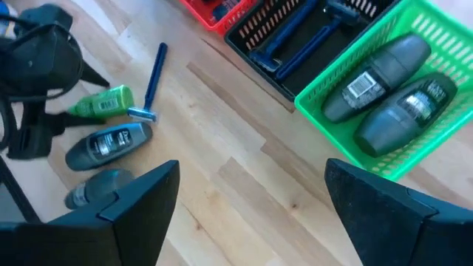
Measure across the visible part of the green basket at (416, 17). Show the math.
Actual size ≈ 11.3 cm
Opposite edges: (357, 41), (447, 138)
Size in pixels = √((447 − 357)² + (138 − 41)²) = 132 px
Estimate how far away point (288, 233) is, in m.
0.272
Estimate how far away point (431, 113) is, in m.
0.223
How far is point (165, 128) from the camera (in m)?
0.331
